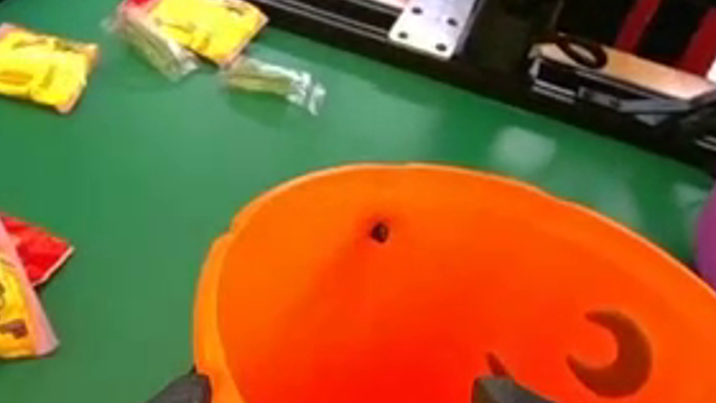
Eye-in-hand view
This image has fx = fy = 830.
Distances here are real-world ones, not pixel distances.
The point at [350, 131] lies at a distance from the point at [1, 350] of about 11.8 inches.
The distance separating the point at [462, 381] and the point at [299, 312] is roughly 3.2 inches.
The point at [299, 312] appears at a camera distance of 11.8 inches.
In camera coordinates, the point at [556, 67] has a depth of 27.3 inches.
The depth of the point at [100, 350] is 14.4 inches.
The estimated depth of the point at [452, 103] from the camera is 25.4 inches.
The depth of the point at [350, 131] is 22.6 inches.
